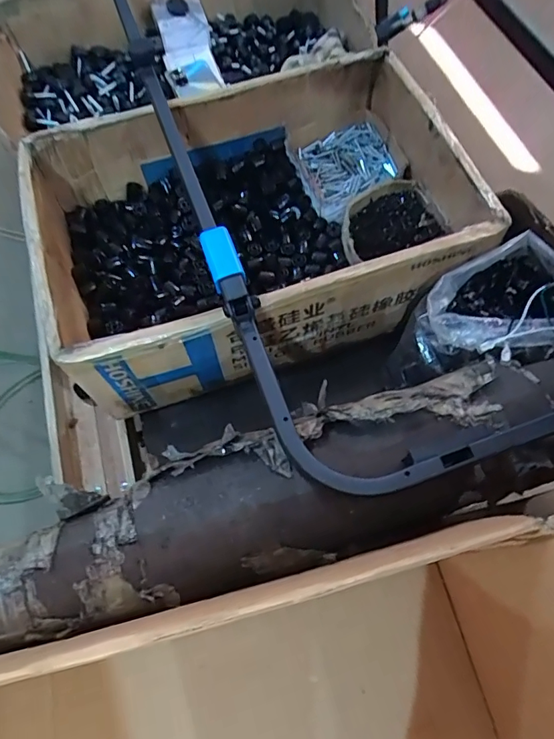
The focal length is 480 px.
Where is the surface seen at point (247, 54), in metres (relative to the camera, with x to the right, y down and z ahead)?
(-0.053, -0.557, 0.845)

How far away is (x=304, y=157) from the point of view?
733mm

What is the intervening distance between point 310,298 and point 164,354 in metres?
0.164

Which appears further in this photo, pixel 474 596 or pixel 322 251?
pixel 322 251

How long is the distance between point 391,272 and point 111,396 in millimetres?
351

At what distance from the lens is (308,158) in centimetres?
73.5

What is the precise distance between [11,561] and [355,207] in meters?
0.575

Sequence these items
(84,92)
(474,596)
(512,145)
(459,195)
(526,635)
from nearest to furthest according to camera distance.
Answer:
1. (526,635)
2. (474,596)
3. (459,195)
4. (84,92)
5. (512,145)

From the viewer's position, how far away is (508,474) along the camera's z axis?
0.419m

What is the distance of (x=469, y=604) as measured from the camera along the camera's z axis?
1.462 ft

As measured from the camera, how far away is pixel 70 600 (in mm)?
378

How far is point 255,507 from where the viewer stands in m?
0.401

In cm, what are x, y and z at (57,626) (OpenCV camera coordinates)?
(-17.2, 20.2, 37.5)

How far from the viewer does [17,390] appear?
138.8 cm

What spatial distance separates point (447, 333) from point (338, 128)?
405 millimetres

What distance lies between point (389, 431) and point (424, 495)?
0.061 metres

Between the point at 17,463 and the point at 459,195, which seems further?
the point at 17,463

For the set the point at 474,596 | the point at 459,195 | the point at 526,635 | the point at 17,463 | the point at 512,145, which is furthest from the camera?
the point at 512,145

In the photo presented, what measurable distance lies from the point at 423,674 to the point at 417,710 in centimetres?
3.4

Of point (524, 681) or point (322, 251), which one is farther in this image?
point (322, 251)

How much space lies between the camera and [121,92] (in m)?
0.836

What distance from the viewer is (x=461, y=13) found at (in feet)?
3.955

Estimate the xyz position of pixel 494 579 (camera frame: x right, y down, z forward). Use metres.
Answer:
(0.174, 0.168, 0.382)
